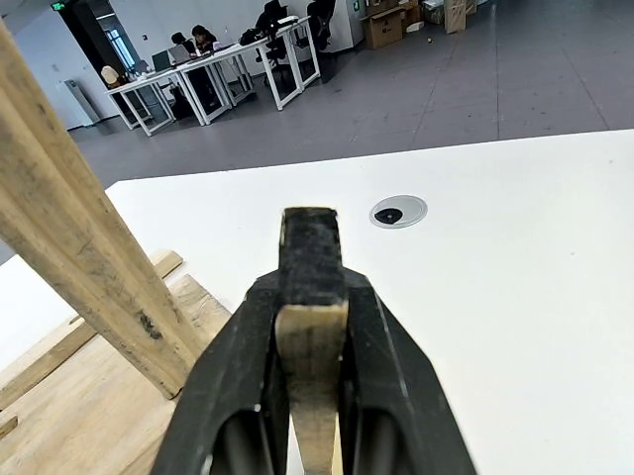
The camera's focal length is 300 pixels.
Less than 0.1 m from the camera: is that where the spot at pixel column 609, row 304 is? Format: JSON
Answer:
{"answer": false}
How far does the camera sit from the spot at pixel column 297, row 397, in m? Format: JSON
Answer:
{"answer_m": 0.070}
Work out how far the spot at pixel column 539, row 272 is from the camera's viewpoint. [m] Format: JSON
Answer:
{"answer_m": 0.222}
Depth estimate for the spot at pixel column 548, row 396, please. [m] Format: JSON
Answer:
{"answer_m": 0.166}
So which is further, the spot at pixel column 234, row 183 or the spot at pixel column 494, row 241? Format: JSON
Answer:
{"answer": "spot at pixel column 234, row 183"}
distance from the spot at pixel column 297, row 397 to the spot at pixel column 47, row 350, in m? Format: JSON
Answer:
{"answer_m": 0.320}
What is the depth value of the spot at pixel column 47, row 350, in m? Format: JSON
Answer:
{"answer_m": 0.274}
